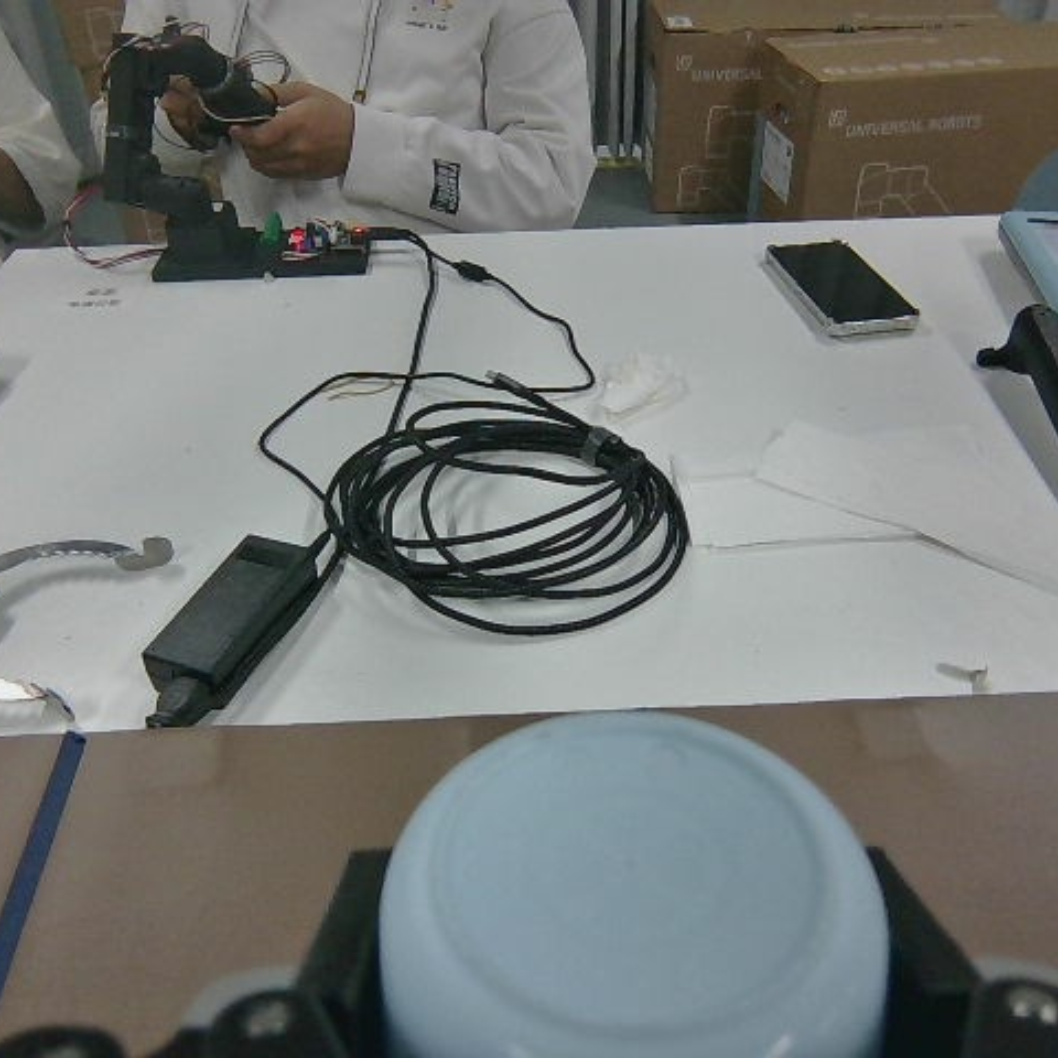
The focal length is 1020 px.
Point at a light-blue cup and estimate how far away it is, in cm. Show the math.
Pixel: (624, 882)
Edges: (384, 884), (876, 884)
Span in pixels = 876 − 384 = 492 px
True span ≈ 5.8 cm
Distance = focal length × true span ÷ span in pixels = 1020 × 5.8 ÷ 492 = 12.0 cm
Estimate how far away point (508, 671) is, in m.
0.560
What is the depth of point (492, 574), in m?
0.614
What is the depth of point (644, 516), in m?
0.647
